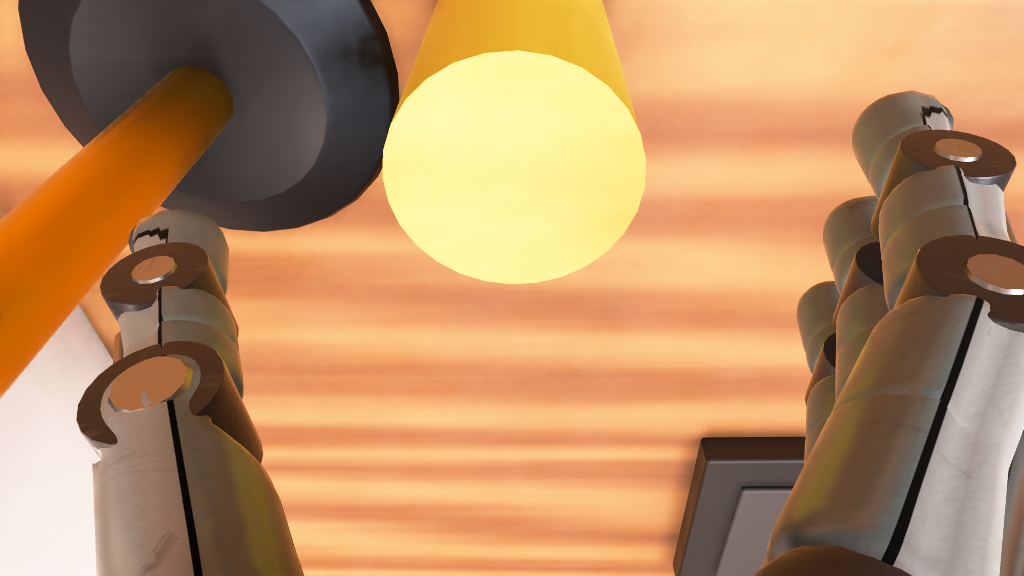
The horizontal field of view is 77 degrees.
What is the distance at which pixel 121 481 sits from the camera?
0.072 m

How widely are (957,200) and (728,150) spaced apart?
0.163 metres

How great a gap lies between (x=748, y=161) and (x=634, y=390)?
0.127 metres

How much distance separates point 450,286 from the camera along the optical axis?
0.907 feet

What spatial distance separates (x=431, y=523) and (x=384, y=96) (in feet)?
0.898

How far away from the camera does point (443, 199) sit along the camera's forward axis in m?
0.142

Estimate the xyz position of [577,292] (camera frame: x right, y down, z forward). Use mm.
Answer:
(28, 2, 277)

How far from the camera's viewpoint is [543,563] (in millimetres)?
423

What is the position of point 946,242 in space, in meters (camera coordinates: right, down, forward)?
(0.047, -0.005, 0.070)

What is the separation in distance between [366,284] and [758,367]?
18.3cm

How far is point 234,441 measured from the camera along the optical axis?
7.9 cm

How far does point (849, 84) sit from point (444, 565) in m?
0.364

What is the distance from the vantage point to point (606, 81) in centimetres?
12.6

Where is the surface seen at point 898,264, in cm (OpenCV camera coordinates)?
(4.5, -0.3, 7.5)

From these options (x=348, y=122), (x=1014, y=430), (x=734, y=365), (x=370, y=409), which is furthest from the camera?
(x=370, y=409)

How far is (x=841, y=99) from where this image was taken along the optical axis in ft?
0.722

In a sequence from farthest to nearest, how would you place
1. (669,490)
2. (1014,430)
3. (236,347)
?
1. (669,490)
2. (236,347)
3. (1014,430)

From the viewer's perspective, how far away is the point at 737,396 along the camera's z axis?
1.037 feet

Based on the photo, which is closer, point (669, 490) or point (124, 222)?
point (124, 222)

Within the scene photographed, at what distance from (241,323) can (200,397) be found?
0.745ft

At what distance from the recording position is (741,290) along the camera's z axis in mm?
274

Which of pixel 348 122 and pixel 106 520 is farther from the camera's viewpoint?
pixel 348 122

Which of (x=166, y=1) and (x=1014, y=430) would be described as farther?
(x=166, y=1)
